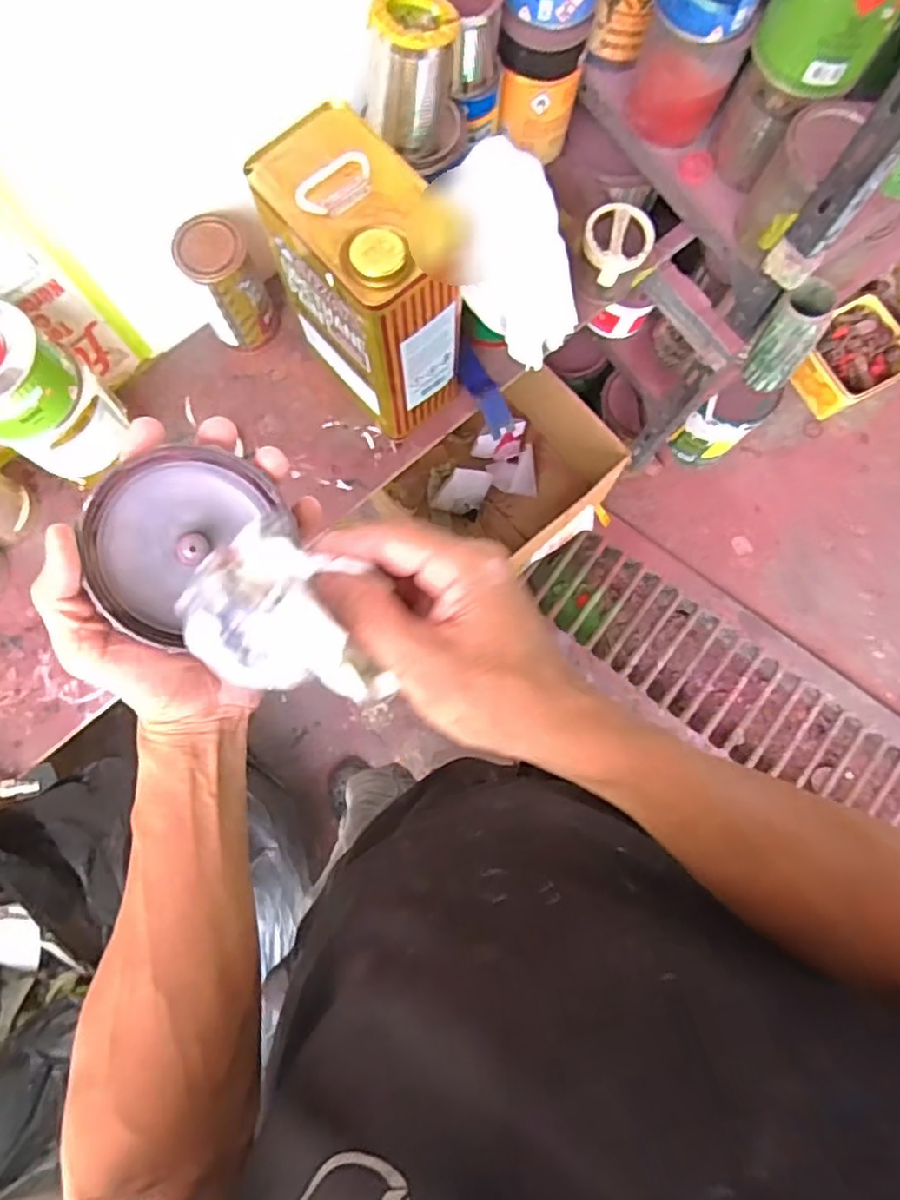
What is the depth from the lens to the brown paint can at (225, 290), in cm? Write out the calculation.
Edges: (189, 218), (263, 344)
True size across the line of sight ≈ 15.3 cm
Size in pixels = sqrt((263 - 189)^2 + (344 - 218)^2) = 146 px
Focal length ≈ 660 px
Depth = focal length * true size / size in pixels = 660 * 15.3 / 146 = 69.2 cm
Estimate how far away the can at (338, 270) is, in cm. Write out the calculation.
Edges: (311, 111), (421, 423)
True size across the line of sight ≈ 31.3 cm
Size in pixels = sqrt((421 - 311)^2 + (423 - 111)^2) = 331 px
Depth = focal length * true size / size in pixels = 660 * 31.3 / 331 = 62.4 cm
